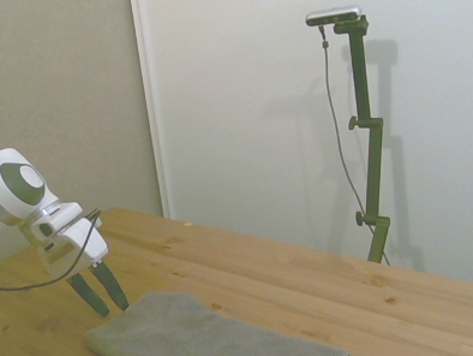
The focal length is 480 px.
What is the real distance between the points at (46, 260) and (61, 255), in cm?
7.5
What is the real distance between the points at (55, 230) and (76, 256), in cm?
6.5
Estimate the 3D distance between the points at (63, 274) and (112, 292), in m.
0.123
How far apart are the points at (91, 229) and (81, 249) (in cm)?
3.7
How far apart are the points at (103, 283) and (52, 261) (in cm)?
13.8
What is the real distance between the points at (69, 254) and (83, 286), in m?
0.099
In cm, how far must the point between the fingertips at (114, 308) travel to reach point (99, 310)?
4.3
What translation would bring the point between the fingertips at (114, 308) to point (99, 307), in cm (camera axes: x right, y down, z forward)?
-3.3, 0.6, 2.7
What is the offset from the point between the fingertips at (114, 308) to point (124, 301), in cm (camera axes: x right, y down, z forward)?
2.2, -2.4, -3.5
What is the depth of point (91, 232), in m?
0.792
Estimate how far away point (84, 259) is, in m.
0.795
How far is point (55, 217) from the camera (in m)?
0.791
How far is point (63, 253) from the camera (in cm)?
84.4
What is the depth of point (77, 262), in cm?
82.0
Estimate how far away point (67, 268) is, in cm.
85.8
